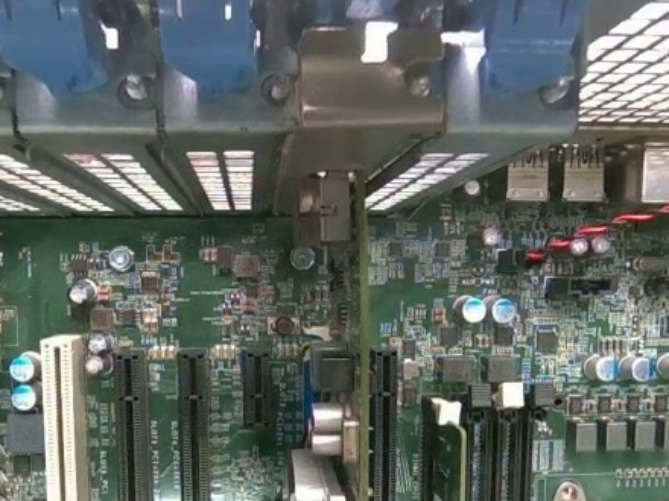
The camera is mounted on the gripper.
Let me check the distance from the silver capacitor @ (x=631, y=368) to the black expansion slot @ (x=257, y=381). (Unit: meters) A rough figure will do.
0.12

